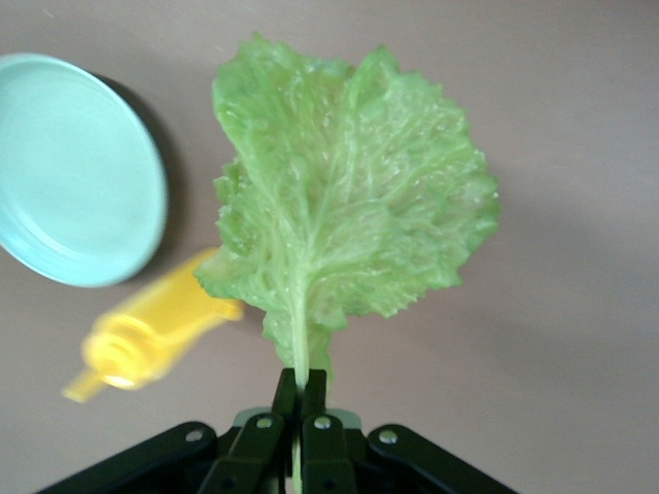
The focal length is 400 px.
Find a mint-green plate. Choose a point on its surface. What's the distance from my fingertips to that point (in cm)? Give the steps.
Where the fingertips would meet: pixel (305, 393), depth ~ 16.4 cm
Mint-green plate: pixel (83, 182), depth ~ 35.9 cm
Ahead = object depth - fingertip depth = 35.9 - 16.4 = 19.5 cm
Right of the fingertips ~ -21.5 cm
Down from the fingertips ~ -12.0 cm
Straight-line distance = sqrt(ahead**2 + right**2 + down**2) = sqrt(19.5**2 + (-21.5)**2 + (-12.0)**2) = 31.4 cm
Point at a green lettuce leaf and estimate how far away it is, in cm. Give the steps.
Position in the image: (357, 190)
Edge pixels: (215, 295), (430, 85)
Span in the image = sqrt((430 - 215)**2 + (295 - 85)**2) = 301 px
Real span ~ 12.0 cm
Depth = focal length * real span / span in the image = 400 * 12.0 / 301 = 15.9 cm
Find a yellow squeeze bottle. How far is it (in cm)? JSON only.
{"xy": [136, 342], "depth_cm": 22.9}
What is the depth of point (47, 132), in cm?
34.8
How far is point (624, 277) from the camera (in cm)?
30.9
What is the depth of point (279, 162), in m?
0.148
